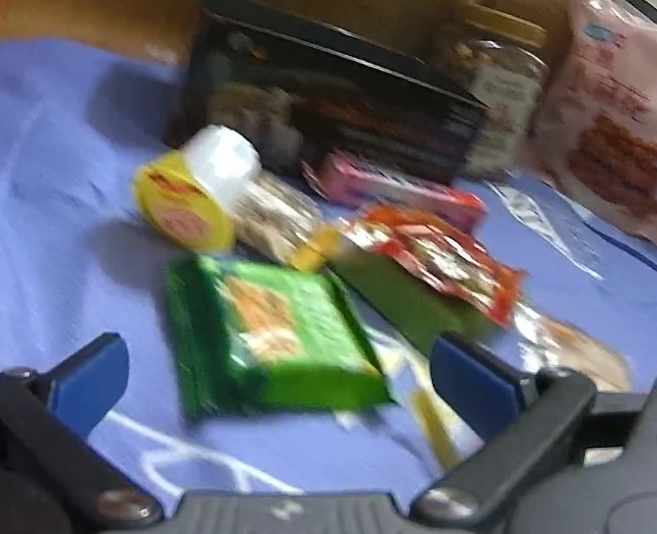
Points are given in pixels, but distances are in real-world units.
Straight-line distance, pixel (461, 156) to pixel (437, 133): 0.027 m.
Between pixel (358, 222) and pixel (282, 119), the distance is 0.088 m.
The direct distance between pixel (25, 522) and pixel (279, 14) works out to 0.373 m.
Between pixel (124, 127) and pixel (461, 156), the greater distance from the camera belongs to pixel (461, 156).
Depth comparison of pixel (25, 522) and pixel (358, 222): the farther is pixel (358, 222).
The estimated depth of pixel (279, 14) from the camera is 0.362 m.
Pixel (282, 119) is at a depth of 0.315 m.
